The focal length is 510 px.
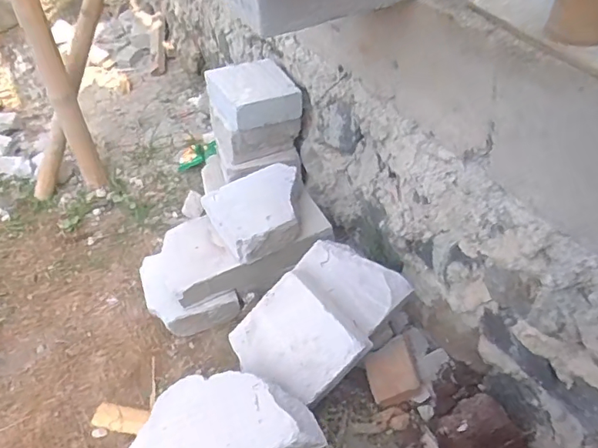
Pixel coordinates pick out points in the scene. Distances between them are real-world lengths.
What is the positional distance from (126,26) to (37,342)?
1.871 meters

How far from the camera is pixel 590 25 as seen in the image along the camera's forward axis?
587 millimetres

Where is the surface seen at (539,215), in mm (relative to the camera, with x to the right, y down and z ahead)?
(344, -12, 724)

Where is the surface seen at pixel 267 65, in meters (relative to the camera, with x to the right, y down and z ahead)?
(-0.086, -0.427, 1.354)

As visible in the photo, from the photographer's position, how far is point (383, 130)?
3.323ft

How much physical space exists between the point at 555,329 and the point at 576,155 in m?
0.272

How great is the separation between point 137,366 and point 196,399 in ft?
1.047

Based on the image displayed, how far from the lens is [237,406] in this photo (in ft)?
2.767

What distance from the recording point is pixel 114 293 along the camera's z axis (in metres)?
1.327

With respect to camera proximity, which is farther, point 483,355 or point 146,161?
point 146,161

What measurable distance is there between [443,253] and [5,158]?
1535 millimetres

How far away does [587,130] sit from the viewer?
1.959ft

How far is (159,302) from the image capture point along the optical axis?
1.153 meters

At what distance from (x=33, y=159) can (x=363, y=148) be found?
46.43 inches

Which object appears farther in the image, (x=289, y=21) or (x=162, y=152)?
(x=162, y=152)

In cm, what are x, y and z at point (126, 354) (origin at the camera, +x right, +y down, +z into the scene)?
(-40.4, 30.6, 118.4)

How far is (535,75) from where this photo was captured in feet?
2.068

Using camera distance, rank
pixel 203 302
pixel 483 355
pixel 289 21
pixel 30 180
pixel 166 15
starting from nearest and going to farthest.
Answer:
pixel 289 21, pixel 483 355, pixel 203 302, pixel 30 180, pixel 166 15

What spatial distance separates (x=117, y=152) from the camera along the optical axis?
1789mm

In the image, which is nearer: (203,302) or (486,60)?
(486,60)

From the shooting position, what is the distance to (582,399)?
760 millimetres

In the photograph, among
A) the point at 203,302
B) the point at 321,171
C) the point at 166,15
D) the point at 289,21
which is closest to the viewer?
the point at 289,21

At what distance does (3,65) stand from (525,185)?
2.586 meters
